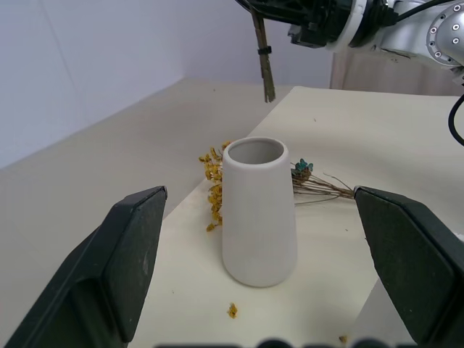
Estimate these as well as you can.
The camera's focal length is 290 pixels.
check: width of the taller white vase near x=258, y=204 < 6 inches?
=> yes
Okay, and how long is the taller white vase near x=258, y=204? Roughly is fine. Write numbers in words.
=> six inches
